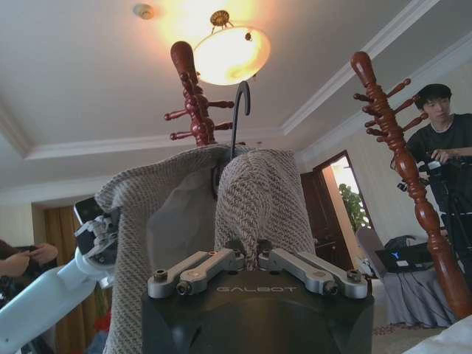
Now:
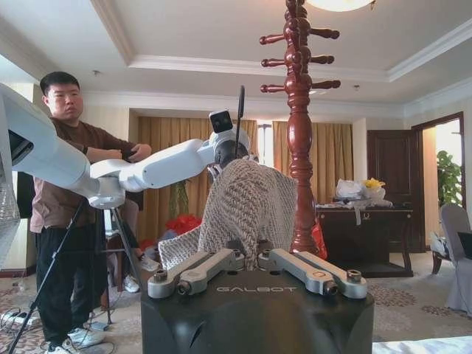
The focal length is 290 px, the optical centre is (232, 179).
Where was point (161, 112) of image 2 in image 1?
[71, 200]
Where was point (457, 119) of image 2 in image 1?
[344, 156]
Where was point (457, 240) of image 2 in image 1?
[377, 258]
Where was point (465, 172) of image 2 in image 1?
[364, 198]
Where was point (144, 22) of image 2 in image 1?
[40, 113]
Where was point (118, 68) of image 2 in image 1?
[13, 162]
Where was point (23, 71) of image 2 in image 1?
out of view
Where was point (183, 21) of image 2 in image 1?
[83, 108]
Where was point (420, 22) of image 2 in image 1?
[294, 86]
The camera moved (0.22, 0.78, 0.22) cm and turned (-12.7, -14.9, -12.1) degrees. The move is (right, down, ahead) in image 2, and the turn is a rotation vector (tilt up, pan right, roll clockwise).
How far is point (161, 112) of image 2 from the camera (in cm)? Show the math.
In image 1: (71, 200)
Lens distortion: small
Corrected for the turn = (71, 200) rotated by (12.7, 14.9, 12.1) degrees = (162, 112)
Disparity in x = 162 - 161 = 1 px, too small to triangulate
Estimated depth ≈ 472.2 cm
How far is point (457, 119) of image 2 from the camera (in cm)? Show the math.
In image 1: (344, 156)
Lens distortion: small
Corrected for the turn = (344, 156) rotated by (12.7, 14.9, 12.1) degrees = (460, 119)
Disparity in x = 460 - 457 = 3 px, too small to triangulate
Estimated depth ≈ 403.5 cm
